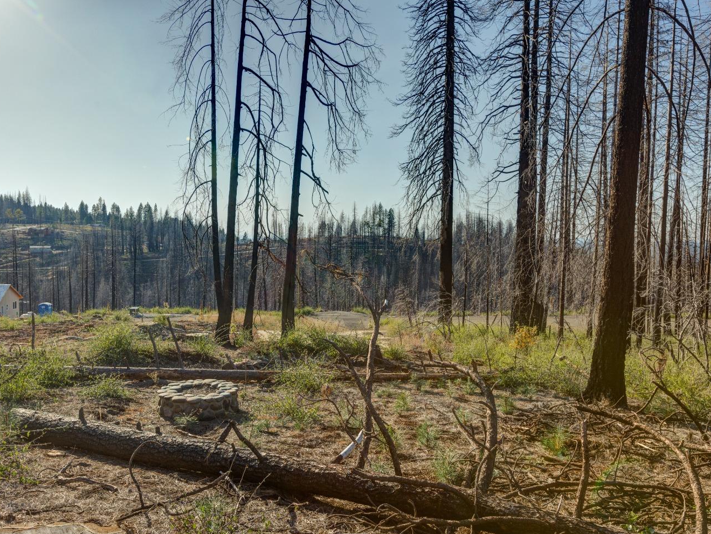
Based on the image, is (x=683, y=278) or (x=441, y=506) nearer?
(x=441, y=506)

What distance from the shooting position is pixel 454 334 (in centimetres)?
1088

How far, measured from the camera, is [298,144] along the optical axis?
10765 mm

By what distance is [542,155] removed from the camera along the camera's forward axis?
9.19 meters

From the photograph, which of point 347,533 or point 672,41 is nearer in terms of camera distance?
point 347,533

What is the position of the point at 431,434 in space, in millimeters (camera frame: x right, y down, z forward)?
(832, 1843, 4601)

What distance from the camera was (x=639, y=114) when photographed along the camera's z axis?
5290 mm

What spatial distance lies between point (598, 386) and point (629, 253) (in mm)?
1764

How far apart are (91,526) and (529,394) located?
230 inches

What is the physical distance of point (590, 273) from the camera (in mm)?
6223

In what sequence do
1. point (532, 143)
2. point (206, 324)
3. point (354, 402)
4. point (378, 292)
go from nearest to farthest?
point (378, 292)
point (354, 402)
point (532, 143)
point (206, 324)

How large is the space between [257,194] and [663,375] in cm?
927

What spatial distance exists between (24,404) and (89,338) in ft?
19.4

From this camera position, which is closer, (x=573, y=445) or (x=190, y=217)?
(x=573, y=445)

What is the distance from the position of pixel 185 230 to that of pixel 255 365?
4.14 m

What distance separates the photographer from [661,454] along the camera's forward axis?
3.65m

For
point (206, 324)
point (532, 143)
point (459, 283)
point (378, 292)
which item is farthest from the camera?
point (459, 283)

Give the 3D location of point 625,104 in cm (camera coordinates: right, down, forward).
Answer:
(340, -205, 533)

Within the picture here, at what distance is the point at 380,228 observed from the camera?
74.8 metres

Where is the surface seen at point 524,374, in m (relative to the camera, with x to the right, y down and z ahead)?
(2.89, 1.84, 7.19)

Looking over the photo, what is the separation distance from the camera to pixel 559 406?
5305 mm

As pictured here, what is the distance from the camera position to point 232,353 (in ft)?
31.1

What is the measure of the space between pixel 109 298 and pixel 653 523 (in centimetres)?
8927
